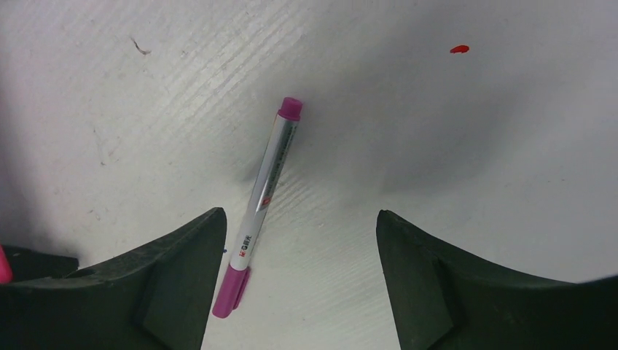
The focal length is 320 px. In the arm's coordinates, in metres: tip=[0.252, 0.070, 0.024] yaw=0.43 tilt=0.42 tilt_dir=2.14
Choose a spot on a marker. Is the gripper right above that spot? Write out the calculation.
Marker: pixel (288, 116)
Going straight down, the gripper lands at: (302, 194)
Gap right in the picture ≈ -0.005 m
Gap up in the picture ≈ 0.043 m
Picture right, in the arm's axes = (cos(yaw), sin(yaw)) = (cos(0.43), sin(0.43)) = (0.909, 0.417)
Picture up, in the arm's axes = (-sin(yaw), cos(yaw)) = (-0.417, 0.909)
Move = gap right · picture right + gap up · picture up = -0.005 · (0.909, 0.417) + 0.043 · (-0.417, 0.909) = (-0.022, 0.037) m
New position = tip + move = (0.252, 0.070) + (-0.022, 0.037) = (0.230, 0.107) m
Distance to move = √((-0.022)² + 0.037²) = 0.043 m
Lined up (within 0.02 m)? 0.043 ≥ 0.02, so no
